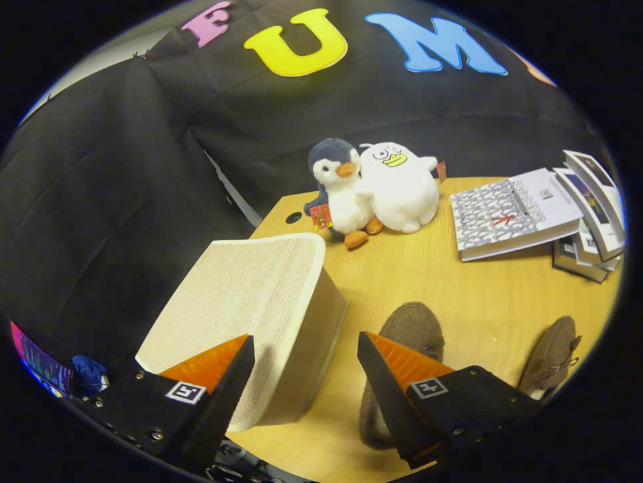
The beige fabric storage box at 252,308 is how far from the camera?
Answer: Around 7.6 inches
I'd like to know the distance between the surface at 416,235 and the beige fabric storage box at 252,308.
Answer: Around 13.1 inches
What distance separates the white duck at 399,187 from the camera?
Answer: Around 13.7 inches
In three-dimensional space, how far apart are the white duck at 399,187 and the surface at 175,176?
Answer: Around 34.5 inches
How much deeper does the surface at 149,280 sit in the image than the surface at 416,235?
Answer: Around 11.4 inches
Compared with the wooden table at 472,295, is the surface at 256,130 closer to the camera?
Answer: No
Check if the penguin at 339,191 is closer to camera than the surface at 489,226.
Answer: No
